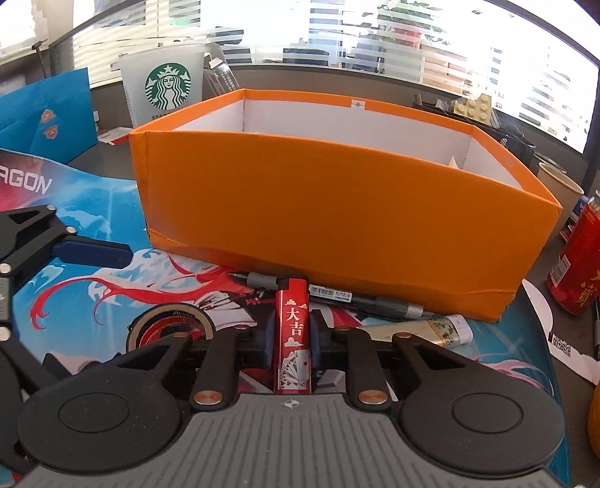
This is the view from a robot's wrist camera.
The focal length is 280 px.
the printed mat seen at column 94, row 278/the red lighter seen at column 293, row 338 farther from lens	The printed mat.
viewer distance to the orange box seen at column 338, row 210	14.8 centimeters.
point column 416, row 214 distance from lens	13.5 centimeters.
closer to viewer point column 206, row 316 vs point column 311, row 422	Point column 311, row 422.
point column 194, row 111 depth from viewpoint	22.2 centimeters.
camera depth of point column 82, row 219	25.7 centimeters.
